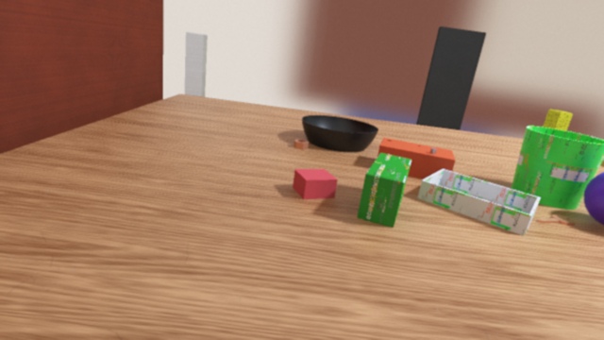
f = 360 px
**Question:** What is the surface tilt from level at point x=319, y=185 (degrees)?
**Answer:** 90

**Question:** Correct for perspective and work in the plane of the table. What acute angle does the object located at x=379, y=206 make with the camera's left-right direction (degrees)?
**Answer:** 69

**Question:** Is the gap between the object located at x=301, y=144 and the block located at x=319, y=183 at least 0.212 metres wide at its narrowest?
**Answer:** No.

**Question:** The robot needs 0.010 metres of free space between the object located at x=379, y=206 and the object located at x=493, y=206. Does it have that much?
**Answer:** Yes.

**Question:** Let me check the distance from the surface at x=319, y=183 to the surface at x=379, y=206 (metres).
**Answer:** 0.067

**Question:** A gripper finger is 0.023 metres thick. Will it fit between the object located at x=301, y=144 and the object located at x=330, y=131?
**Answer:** No.

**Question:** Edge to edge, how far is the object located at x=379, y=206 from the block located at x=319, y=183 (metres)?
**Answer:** 0.031

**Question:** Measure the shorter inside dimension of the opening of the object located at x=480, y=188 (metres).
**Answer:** 0.068

